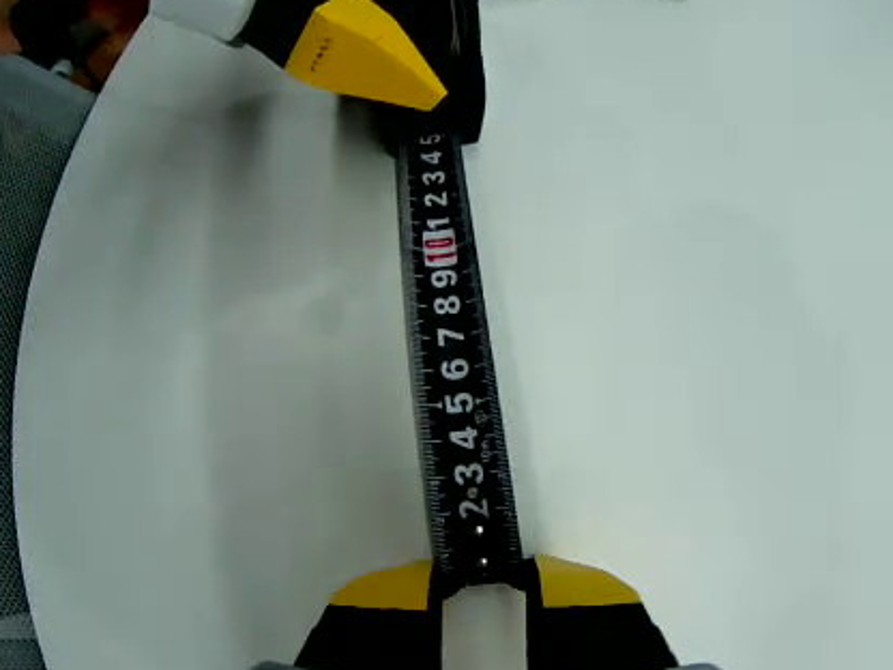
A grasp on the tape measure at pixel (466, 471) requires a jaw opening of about 2 cm.
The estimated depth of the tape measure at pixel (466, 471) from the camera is 12 cm.
